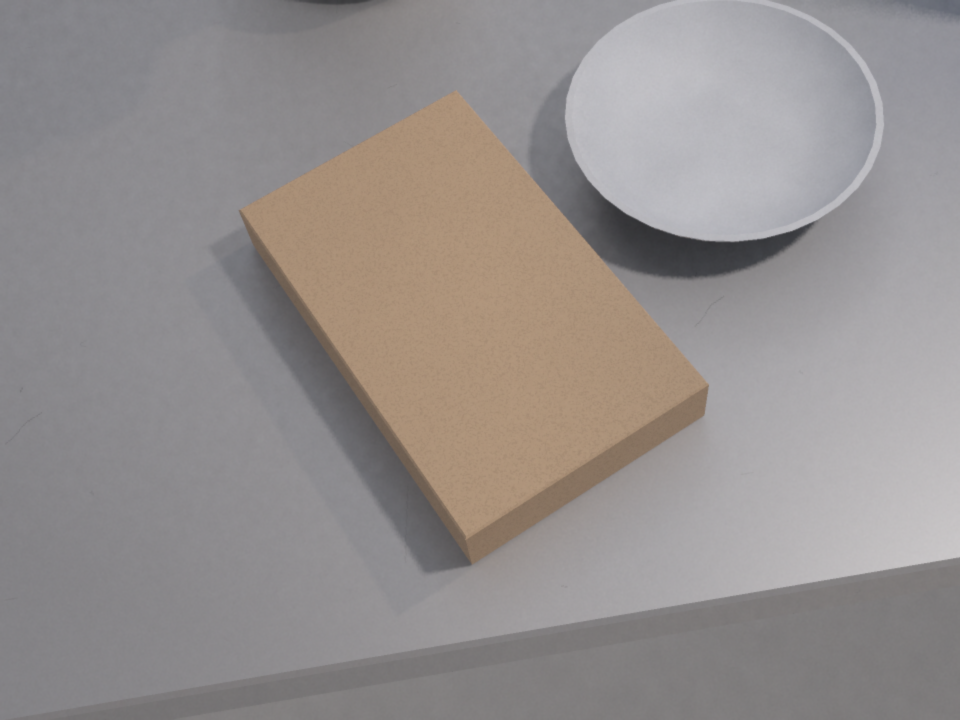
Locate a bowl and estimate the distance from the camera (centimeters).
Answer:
(724, 118), 56.5 centimeters

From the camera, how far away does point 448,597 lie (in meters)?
0.473

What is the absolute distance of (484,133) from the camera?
543 mm

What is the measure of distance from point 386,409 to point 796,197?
0.640ft

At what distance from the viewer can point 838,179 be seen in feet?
1.737

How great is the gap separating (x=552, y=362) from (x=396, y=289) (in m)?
0.070

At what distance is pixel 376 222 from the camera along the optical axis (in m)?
0.525

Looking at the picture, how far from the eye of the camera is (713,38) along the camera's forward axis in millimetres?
575

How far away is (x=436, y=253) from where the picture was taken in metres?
0.515

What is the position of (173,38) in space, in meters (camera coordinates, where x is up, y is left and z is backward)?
(0.155, 0.147, -0.621)

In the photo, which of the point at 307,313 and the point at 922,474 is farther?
the point at 307,313

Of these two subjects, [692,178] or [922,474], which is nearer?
[922,474]

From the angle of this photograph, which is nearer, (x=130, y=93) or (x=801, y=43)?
(x=801, y=43)

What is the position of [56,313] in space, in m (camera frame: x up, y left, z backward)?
(0.020, 0.180, -0.549)

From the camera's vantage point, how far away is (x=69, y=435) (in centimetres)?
52.0

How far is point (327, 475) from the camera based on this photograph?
0.502 metres

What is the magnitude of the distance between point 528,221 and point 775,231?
0.320 feet

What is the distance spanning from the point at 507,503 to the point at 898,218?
0.212m
